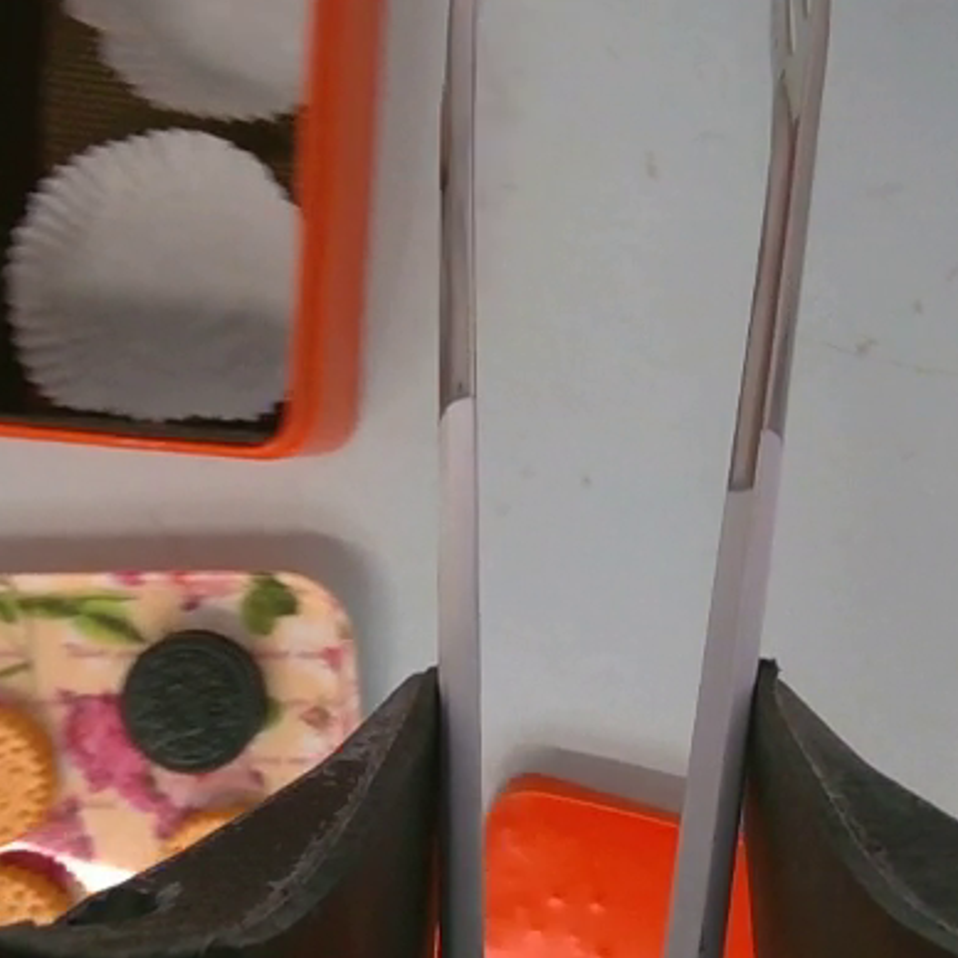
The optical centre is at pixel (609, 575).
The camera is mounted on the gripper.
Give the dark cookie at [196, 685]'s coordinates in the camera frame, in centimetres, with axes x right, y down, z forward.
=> -13.3, 3.5, 34.3
